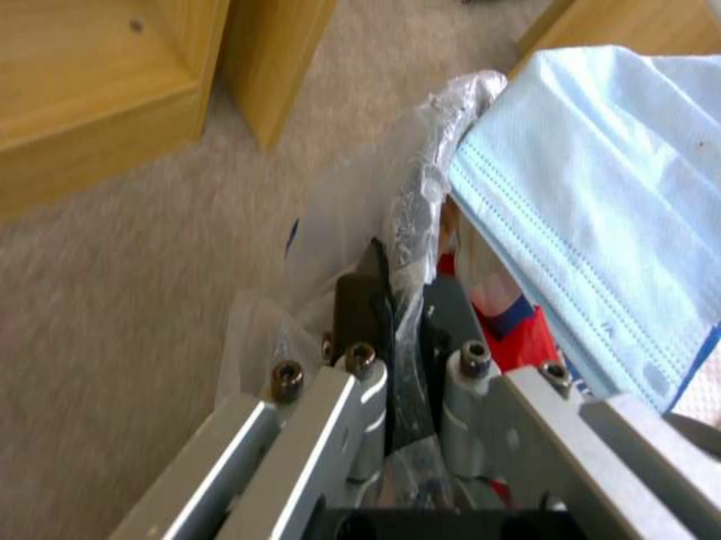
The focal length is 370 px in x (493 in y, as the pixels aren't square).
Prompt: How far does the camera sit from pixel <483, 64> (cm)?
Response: Estimated at 103.2cm.

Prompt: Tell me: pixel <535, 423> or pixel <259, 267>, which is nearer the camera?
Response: That would be pixel <535, 423>.

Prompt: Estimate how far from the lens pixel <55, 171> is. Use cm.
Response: Pixel <55, 171> sits about 37.6cm away.

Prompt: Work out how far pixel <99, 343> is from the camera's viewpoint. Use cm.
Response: It's about 38.1cm away.

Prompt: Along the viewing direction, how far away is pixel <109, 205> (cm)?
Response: Maybe 42.6cm.

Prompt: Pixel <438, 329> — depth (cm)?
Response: It's about 10.3cm away.

